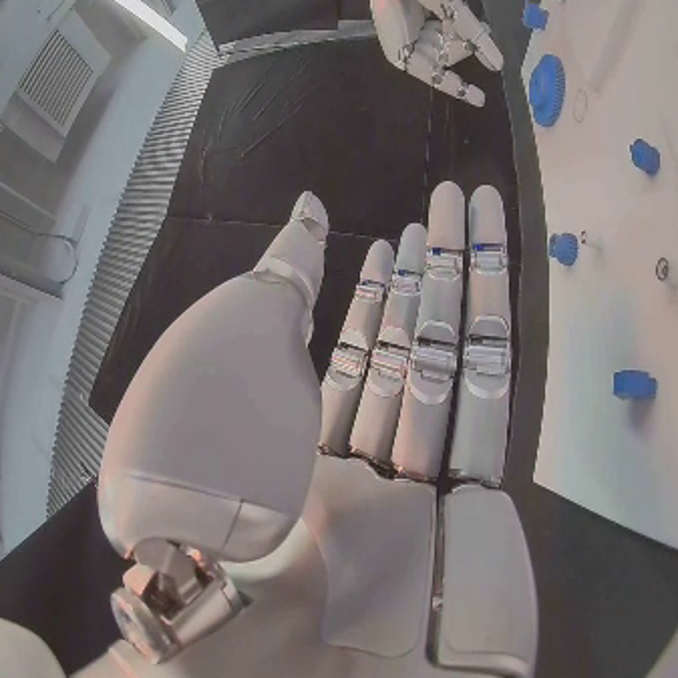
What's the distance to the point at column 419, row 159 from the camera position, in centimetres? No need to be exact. 74 cm.
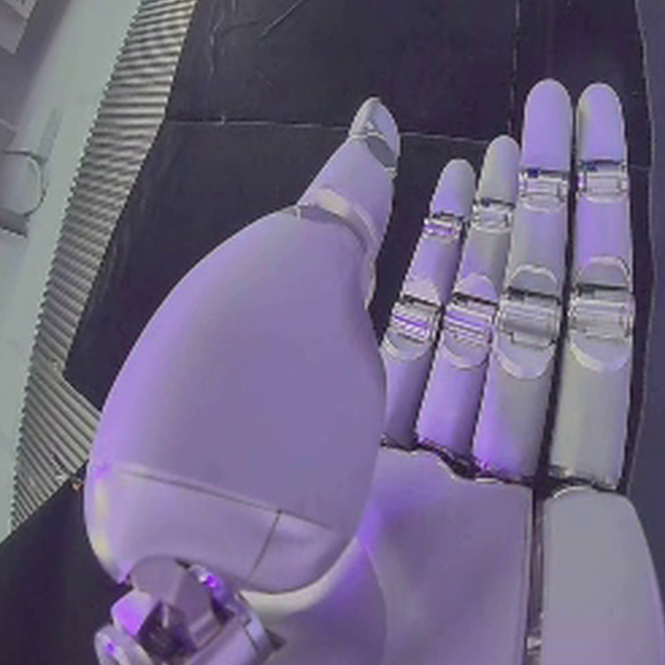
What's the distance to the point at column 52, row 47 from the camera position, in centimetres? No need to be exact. 124 cm.
